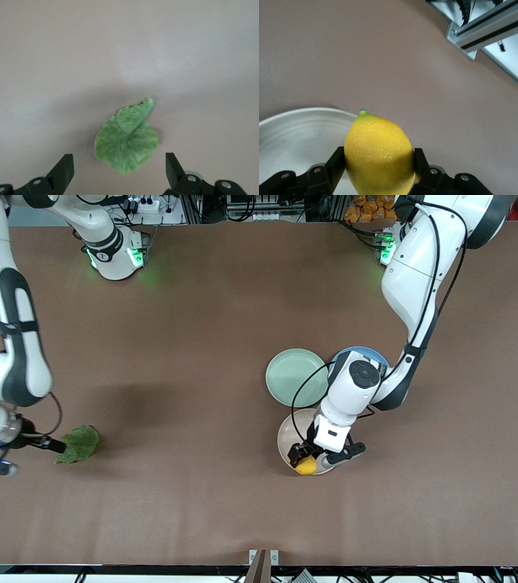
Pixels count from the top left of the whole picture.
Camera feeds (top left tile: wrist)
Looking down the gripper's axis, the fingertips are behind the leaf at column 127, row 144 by 13 cm.
